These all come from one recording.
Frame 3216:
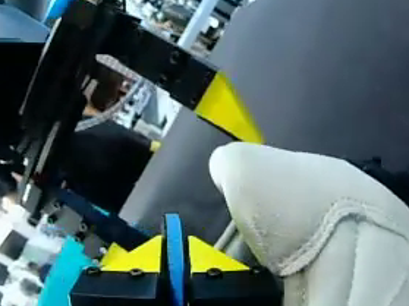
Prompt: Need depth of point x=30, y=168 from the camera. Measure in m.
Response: 0.160 m.

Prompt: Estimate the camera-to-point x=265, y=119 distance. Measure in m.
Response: 0.378 m.

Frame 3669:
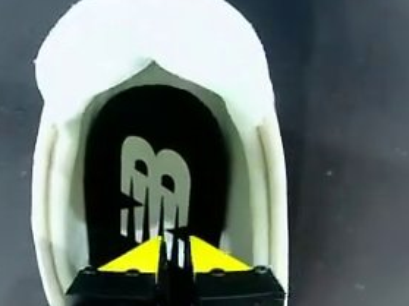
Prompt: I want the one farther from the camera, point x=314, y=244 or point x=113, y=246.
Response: Point x=314, y=244.

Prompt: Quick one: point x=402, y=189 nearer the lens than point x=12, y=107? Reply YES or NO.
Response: NO.

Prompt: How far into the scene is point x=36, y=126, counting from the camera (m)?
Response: 0.163 m.

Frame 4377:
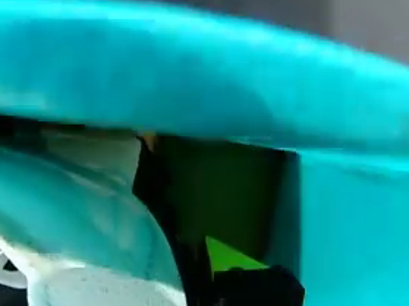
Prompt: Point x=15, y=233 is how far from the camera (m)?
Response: 0.062 m.

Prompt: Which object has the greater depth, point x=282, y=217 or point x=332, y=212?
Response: Point x=282, y=217.

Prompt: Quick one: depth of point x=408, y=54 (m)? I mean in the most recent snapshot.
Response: 0.191 m.

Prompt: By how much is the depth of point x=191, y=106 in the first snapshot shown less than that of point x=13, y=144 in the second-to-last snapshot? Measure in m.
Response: 0.031 m.

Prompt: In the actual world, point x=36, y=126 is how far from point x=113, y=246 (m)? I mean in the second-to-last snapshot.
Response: 0.091 m.

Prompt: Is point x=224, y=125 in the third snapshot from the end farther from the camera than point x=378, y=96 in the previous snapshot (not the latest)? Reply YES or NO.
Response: NO.

